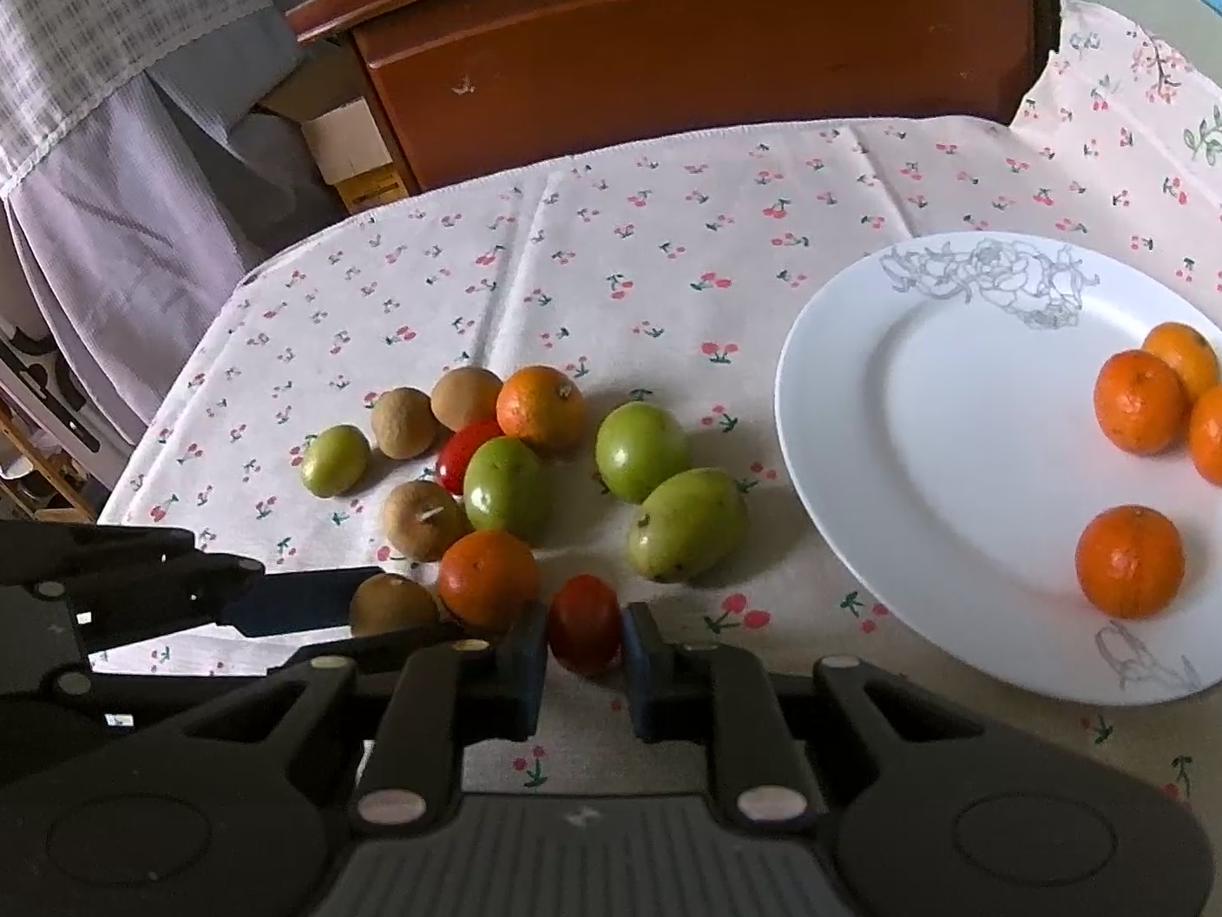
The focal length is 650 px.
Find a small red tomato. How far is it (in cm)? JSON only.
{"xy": [581, 627], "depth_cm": 14.0}
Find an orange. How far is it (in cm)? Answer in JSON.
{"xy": [1132, 545], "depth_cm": 11.8}
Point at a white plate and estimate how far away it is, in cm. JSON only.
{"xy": [948, 455], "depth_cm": 18.3}
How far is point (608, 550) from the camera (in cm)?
20.2
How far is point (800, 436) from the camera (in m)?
0.192
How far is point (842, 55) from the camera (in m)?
0.314
